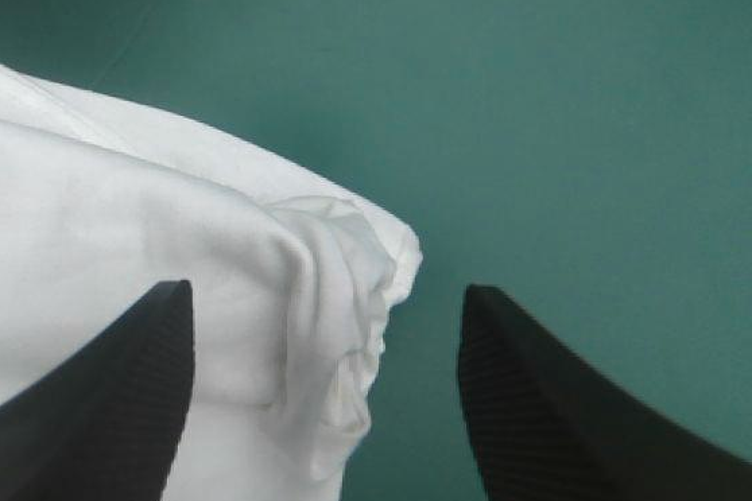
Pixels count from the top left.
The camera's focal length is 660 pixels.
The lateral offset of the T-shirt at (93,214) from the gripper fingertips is 0.06 metres to the left.
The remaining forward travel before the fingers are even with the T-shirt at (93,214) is 0.05 metres.
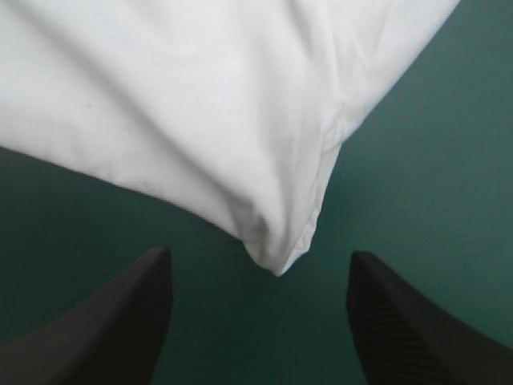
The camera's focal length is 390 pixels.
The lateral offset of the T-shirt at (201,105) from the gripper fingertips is 0.03 metres to the left.
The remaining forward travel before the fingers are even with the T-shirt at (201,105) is 0.09 metres.
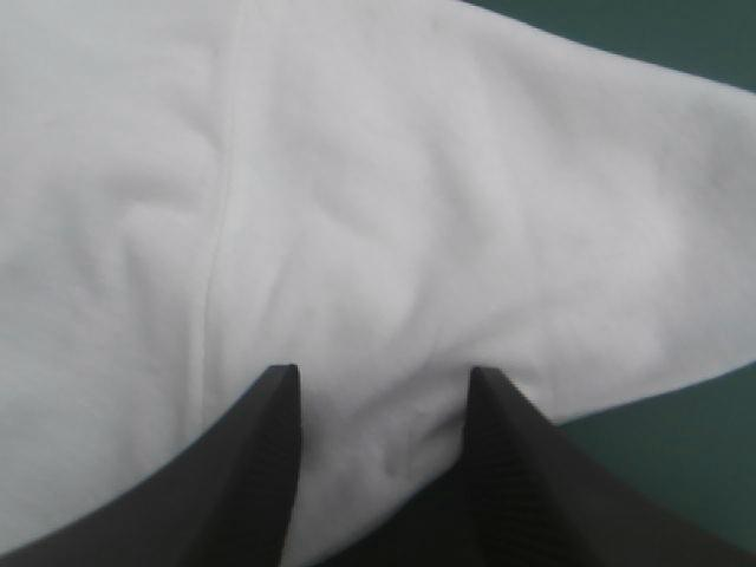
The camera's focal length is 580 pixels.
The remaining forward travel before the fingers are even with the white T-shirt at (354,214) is 0.03 metres.
